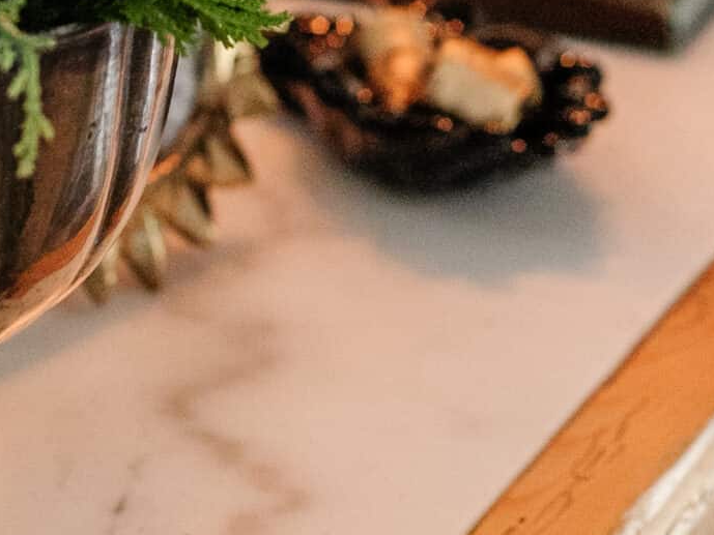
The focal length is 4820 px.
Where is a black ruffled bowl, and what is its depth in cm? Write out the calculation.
Position in the image: (423, 129)
Opposite edges: (272, 84), (606, 116)
Size in the image = √((606 − 272)² + (116 − 84)²) = 336 px
True size ≈ 10.7 cm
Distance = focal length × true size / size in the image = 4820 × 10.7 / 336 = 153.5 cm
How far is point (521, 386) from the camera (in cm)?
142.8
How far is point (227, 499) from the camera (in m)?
1.367
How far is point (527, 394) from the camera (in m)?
1.422
